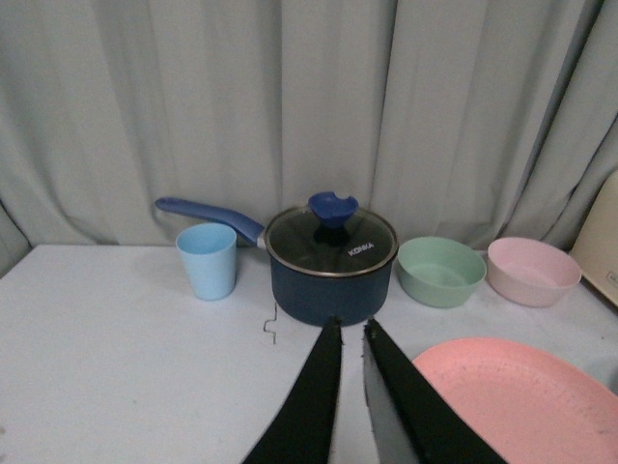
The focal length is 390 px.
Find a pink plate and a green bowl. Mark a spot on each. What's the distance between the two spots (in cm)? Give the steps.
Pink plate: pixel (537, 410), depth ≈ 37.7 cm
Green bowl: pixel (440, 271), depth ≈ 57.6 cm
Difference in the image plane ≈ 12.3 cm
Depth difference = 57.6 - 37.7 = 19.9 cm
Total distance = sqrt(difference in the image plane^2 + depth difference^2) = sqrt(12.3^2 + 19.9^2) = 23.4 cm
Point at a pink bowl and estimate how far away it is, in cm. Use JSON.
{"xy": [531, 273], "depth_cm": 57.8}
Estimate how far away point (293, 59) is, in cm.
43.5
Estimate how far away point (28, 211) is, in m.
0.563
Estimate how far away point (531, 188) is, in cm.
55.5
